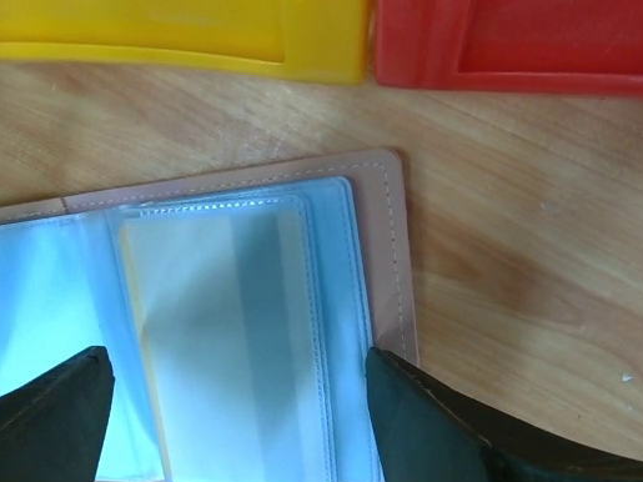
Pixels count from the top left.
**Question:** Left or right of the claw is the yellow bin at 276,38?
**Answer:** right

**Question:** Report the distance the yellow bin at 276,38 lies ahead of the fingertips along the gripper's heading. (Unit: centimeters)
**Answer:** 2.2

